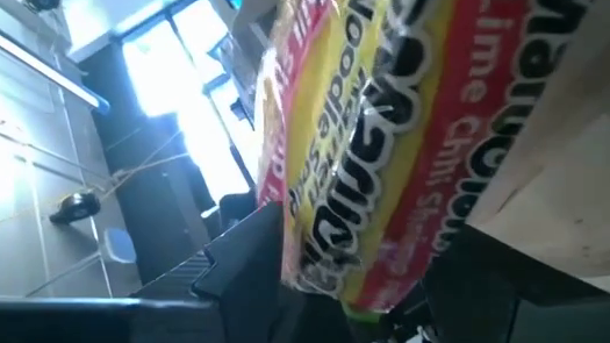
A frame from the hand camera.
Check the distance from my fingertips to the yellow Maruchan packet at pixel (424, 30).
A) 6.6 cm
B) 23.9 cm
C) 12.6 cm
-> A
